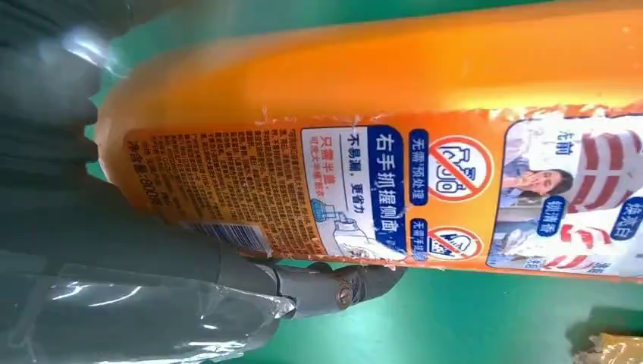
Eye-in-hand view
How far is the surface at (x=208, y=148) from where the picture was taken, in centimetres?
9.5 cm
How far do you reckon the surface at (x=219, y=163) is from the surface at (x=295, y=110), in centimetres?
2.7 cm
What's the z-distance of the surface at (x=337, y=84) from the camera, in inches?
3.4 in
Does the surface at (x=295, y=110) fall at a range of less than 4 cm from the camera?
no
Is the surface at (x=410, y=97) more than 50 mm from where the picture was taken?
yes
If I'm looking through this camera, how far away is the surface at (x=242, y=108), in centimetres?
9.2 cm
